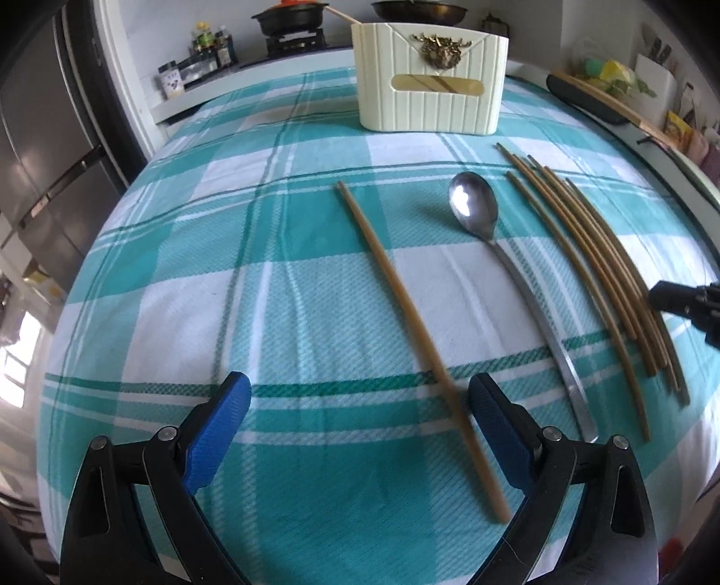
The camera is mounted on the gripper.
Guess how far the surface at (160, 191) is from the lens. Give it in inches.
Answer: The camera is 9.7 in from the surface at (160, 191).
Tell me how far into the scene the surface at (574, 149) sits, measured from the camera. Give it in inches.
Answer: Around 9.8 in.
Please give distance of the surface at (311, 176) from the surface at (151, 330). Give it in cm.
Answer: Best guess: 16.9 cm.
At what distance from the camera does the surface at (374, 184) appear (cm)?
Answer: Close to 20.0 cm.
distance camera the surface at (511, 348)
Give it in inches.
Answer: Around 4.7 in.
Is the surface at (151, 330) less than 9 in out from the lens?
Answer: Yes.
